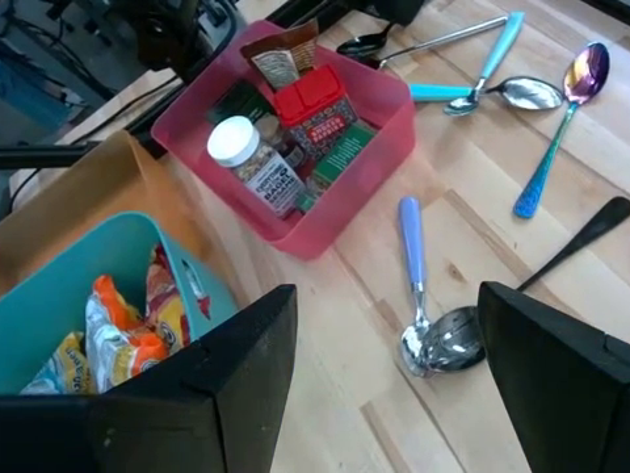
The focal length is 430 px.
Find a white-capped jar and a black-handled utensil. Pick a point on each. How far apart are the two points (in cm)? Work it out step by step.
White-capped jar: pixel (234, 138), depth ≈ 35.9 cm
Black-handled utensil: pixel (583, 237), depth ≈ 33.3 cm
Difference in the image plane ≈ 29.2 cm
Depth difference = 35.9 − 33.3 = 2.6 cm
Straight-line distance = √(difference in the image plane² + depth difference²) = √(29.2² + 2.6²) = 29.3 cm
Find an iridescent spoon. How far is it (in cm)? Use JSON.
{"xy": [589, 66], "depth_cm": 37.6}
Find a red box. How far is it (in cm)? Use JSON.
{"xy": [313, 107], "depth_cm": 38.0}
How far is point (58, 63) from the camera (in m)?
1.410
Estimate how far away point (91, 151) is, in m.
0.499
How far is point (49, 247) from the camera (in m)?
0.533
